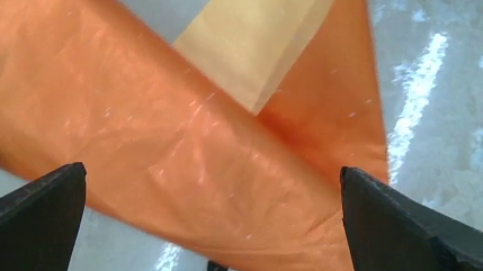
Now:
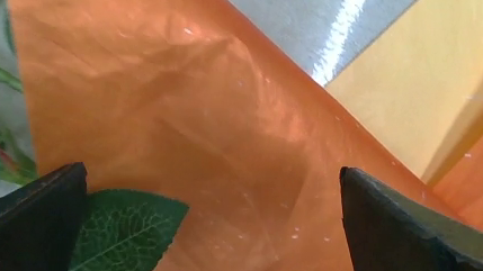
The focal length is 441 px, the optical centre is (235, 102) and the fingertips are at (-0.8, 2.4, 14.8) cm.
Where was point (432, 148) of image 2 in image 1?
[260, 87]
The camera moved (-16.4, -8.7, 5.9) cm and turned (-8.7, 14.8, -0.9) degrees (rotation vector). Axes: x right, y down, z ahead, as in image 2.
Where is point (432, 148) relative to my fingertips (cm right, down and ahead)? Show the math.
In image 1: (260, 87)
Lens distortion: small
With the camera's turn undone = (260, 87) rotated by (8.7, -14.8, 0.9) degrees = (145, 17)
Parallax in x = 145 − 432 = -287 px
Pixels from centre = 145 − 235 = -90 px
Depth = (focal length × move right − pixels from centre × move ahead) ÷ parallax = (441 × (-16.4) − (-90) × 5.9) ÷ (-287) = (-7232.4 − (-531)) ÷ (-287) = -6701.4 ÷ (-287) = 23.3 cm
Right of the camera = (x − centre x) × depth ÷ focal length = (432 − 235) × 23.3 ÷ 441 = 10.4 cm
Down from the camera = (y − centre y) × depth ÷ focal length = (148 − 102) × 23.3 ÷ 441 = 2.4 cm
Offset = (right, down, depth) − fingertips = (10.4, 2.4, 23.3) − (-0.8, 2.4, 14.8) = (11.2, 0.0, 8.5) cm
Between the fingers? no
